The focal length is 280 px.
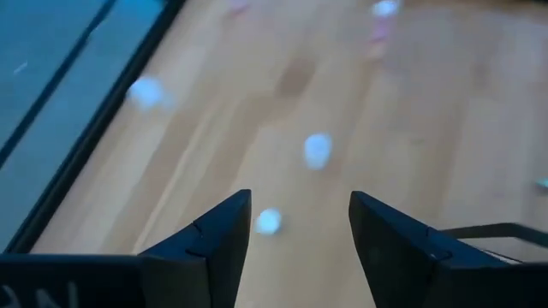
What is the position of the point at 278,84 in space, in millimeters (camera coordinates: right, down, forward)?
(4, -119, 457)

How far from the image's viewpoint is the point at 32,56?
1.786m

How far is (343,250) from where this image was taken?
1.201 ft

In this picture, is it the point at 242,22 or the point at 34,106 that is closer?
the point at 242,22

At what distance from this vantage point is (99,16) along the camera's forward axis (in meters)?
1.856

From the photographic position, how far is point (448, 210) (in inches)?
14.46

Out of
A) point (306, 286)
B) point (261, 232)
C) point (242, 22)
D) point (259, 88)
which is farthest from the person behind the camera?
point (242, 22)

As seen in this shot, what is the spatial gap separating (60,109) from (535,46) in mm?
2073

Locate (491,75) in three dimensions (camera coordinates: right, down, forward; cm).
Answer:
(33.2, -12.5, 42.4)

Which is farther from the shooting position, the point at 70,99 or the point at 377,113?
the point at 70,99

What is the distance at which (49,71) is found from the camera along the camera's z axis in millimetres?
1741

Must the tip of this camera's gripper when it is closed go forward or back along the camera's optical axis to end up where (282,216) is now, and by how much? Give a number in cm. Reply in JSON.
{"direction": "forward", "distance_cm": 27.9}

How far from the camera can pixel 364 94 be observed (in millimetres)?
436

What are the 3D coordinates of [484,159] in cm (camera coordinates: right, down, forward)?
(29.1, 0.4, 38.4)

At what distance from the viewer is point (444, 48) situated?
0.448m

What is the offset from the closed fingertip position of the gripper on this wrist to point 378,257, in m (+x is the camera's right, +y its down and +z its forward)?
(0.020, 0.011, -0.027)

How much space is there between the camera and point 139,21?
1.779 meters

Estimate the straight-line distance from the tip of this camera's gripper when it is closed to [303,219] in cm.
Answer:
28.4

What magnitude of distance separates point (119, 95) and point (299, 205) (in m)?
0.356

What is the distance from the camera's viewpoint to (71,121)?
5.220ft

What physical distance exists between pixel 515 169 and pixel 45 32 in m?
2.535

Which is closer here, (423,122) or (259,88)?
(423,122)

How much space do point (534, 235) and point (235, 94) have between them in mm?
398

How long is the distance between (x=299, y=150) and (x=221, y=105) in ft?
0.492

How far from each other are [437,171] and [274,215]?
0.239 m

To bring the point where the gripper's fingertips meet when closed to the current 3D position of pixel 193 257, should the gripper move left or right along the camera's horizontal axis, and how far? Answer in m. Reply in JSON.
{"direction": "left", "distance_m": 0.028}

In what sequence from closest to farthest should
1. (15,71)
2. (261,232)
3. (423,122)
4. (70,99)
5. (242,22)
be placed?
(261,232)
(423,122)
(242,22)
(70,99)
(15,71)
